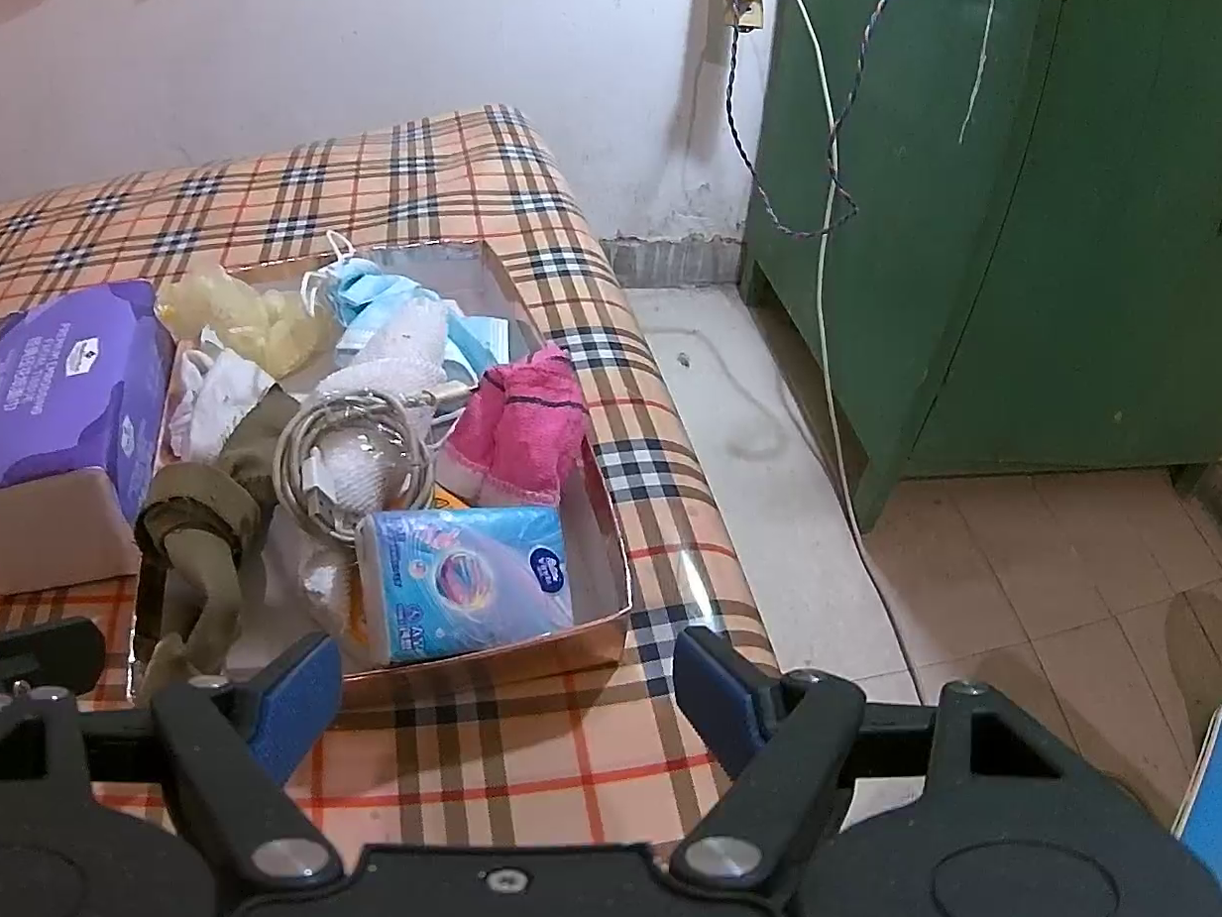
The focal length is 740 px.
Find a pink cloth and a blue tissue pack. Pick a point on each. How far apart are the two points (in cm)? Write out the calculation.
Pink cloth: at (510, 448), depth ≈ 29.9 cm
Blue tissue pack: at (450, 578), depth ≈ 24.7 cm
Offset in the image plane ≈ 4.9 cm
Depth offset = 29.9 - 24.7 = 5.2 cm
Total distance = sqrt(offset in the image plane^2 + depth offset^2) = sqrt(4.9^2 + 5.2^2) = 7.1 cm
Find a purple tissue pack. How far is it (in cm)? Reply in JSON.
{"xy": [48, 457], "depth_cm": 25.8}
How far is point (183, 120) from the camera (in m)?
0.997
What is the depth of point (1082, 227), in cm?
56.5
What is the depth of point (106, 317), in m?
0.324
